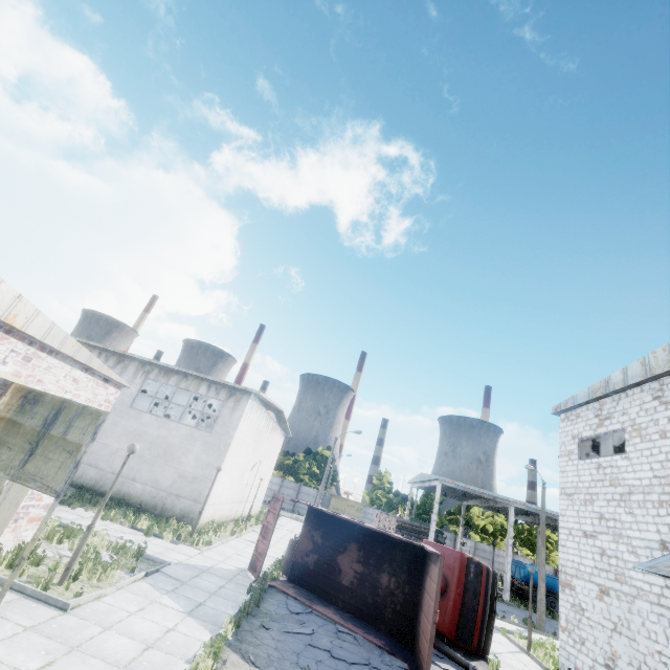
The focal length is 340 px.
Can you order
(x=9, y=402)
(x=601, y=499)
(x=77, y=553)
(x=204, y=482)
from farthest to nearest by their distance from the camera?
(x=204, y=482) → (x=601, y=499) → (x=77, y=553) → (x=9, y=402)

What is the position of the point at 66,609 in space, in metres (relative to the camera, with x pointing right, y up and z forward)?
(-5.77, -5.91, 7.20)

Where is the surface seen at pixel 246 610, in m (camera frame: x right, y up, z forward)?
(-2.59, -8.09, 9.82)

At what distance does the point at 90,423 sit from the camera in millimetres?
7223

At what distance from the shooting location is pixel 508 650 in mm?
14789

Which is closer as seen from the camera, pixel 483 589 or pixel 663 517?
pixel 663 517

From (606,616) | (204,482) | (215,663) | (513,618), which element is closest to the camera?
(215,663)

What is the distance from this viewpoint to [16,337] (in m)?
7.64

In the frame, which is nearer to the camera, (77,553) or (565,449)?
(77,553)

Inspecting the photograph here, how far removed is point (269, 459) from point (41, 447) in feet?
85.7

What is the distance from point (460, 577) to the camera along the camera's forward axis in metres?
12.9

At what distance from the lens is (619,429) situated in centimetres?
1391

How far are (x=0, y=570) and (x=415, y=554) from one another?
1204cm

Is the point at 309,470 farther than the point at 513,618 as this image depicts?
Yes

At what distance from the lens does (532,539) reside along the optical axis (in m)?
56.6

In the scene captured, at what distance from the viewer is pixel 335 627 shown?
1109 centimetres

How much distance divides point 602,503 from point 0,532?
1956 cm

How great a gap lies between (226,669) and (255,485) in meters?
23.2

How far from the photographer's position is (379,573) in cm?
1262

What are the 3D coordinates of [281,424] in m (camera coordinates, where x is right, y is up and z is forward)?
(-5.23, -8.68, 32.50)

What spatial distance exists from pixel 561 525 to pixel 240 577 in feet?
48.0

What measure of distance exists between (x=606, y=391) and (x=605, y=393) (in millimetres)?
103

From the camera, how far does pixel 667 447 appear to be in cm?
1159
